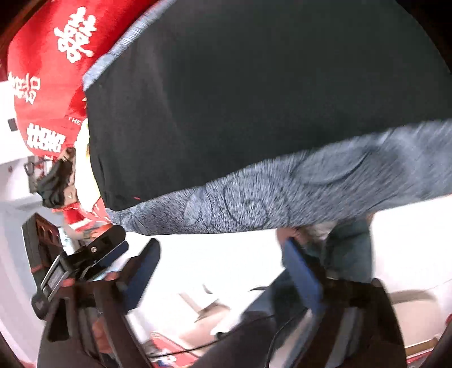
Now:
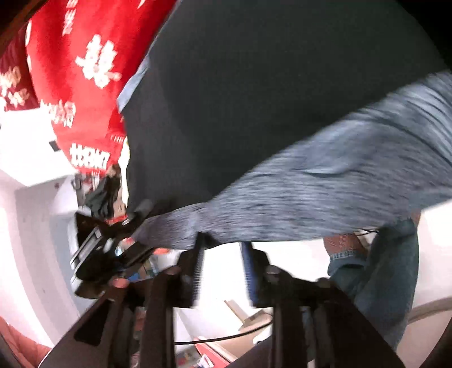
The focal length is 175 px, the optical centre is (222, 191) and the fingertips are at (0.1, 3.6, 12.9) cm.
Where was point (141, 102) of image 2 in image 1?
[112, 83]
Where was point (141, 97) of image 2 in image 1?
[114, 78]
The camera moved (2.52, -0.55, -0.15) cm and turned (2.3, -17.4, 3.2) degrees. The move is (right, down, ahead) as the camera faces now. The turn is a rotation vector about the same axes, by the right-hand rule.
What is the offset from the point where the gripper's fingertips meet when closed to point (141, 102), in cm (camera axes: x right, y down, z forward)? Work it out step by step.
Match in image 1: (112, 83)
Lens distortion: too large to triangulate
Depth ≈ 23.3 cm
Right of the camera ≈ -13.2 cm
Down from the camera ≈ -14.5 cm
From the fingertips = (right, down, depth) - fingertips = (-13.2, -14.5, 23.3) - (0.1, 3.6, 12.9) = (-13.3, -18.1, 10.4) cm
Would closing now pinch that exact spot? no
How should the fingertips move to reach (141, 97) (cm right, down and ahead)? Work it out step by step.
Match in image 1: (114, 78)
Lens distortion: too large to triangulate
Depth ≈ 23.3 cm
Right of the camera ≈ -13.2 cm
Down from the camera ≈ -15.4 cm
From the fingertips = (right, down, depth) - fingertips = (-13.2, -15.4, 23.3) - (0.1, 3.6, 12.9) = (-13.3, -19.0, 10.4) cm
Would closing now pinch that exact spot? no
